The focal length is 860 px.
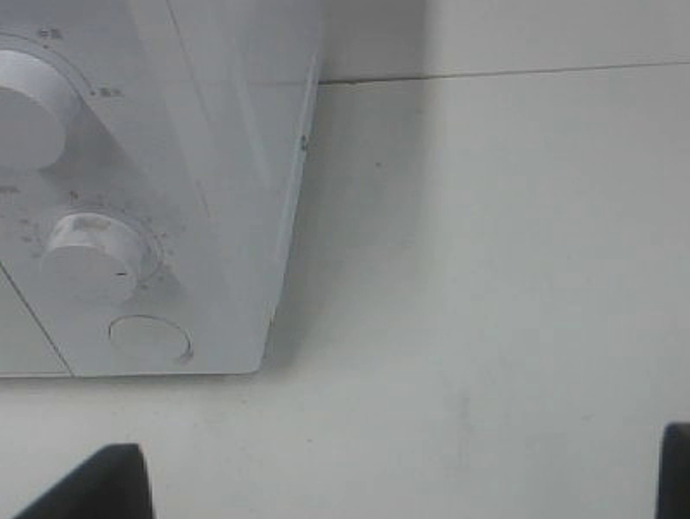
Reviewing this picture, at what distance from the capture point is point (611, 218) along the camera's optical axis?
478mm

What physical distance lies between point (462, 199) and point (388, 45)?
0.162 metres

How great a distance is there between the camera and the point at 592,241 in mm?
468

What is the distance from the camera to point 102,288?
1.143ft

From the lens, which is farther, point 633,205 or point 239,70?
point 633,205

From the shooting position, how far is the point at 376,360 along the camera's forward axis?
42.8cm

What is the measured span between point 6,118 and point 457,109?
1.070 ft

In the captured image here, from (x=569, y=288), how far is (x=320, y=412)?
146 millimetres

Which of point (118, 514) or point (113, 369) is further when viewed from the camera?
point (113, 369)

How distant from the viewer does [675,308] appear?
1.415 feet

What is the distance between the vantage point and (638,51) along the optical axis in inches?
22.74

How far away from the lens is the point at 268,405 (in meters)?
0.417

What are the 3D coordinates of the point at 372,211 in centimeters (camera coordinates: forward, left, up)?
(50.0, -1.6, 2.8)

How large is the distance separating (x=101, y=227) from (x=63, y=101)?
0.062 meters

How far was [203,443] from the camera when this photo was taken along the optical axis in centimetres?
40.7

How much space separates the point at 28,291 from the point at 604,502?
0.263 meters

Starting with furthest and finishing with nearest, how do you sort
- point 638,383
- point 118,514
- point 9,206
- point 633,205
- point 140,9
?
point 633,205 → point 638,383 → point 9,206 → point 140,9 → point 118,514

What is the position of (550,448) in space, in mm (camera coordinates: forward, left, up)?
(385, -93, -85)

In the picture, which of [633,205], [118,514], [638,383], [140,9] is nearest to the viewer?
[118,514]

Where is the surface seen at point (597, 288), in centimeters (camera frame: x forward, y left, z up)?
(44.6, -13.2, -1.5)

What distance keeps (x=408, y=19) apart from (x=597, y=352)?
31.1cm

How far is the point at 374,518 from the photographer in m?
0.372

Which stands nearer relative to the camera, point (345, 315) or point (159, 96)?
point (159, 96)
